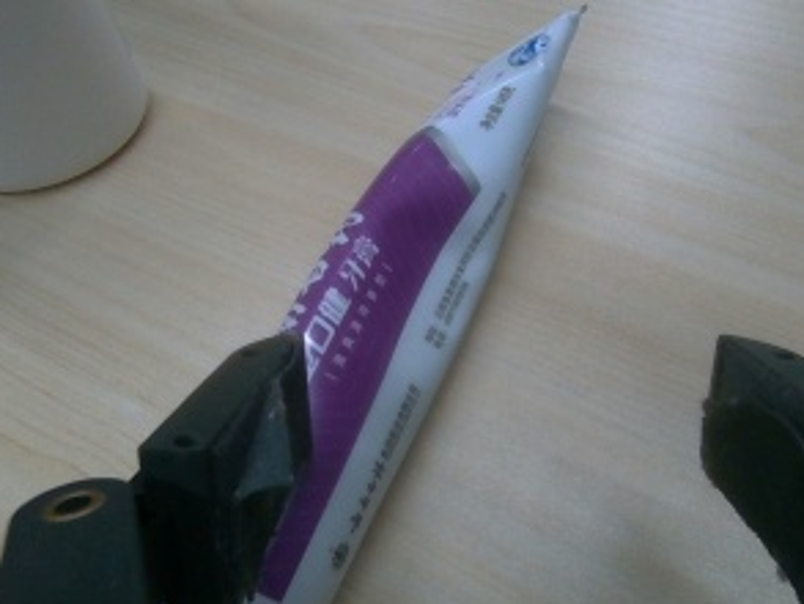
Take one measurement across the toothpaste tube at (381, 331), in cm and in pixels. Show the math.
Actual span ≈ 3.5 cm
Edges: (301, 293), (449, 364)
Span in the image = √((449 - 301)² + (364 - 293)²) = 164 px
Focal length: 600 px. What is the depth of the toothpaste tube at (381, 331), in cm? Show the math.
Depth = focal length · actual span / span in the image = 600 · 3.5 / 164 = 12.8 cm
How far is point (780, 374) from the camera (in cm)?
7.6
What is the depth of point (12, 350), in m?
0.16
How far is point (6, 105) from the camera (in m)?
0.16
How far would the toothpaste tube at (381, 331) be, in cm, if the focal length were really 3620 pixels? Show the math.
Depth = focal length · actual span / span in the image = 3620 · 3.5 / 164 = 77.3 cm
